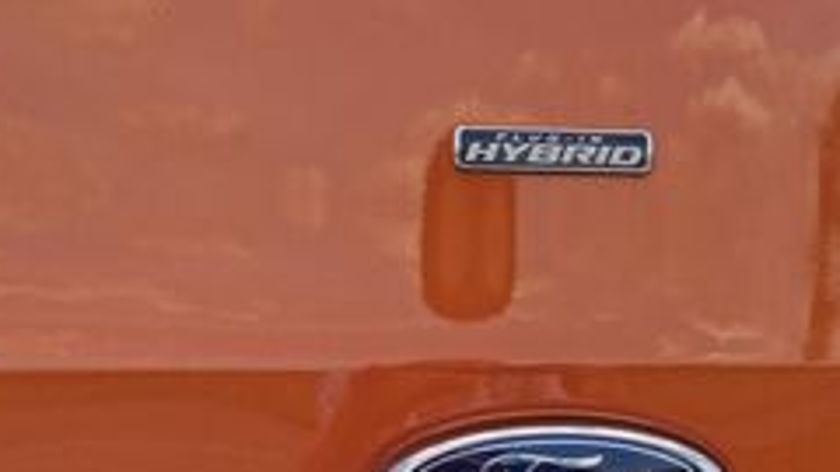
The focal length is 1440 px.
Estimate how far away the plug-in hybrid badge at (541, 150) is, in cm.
62.9
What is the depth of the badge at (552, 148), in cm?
62.9
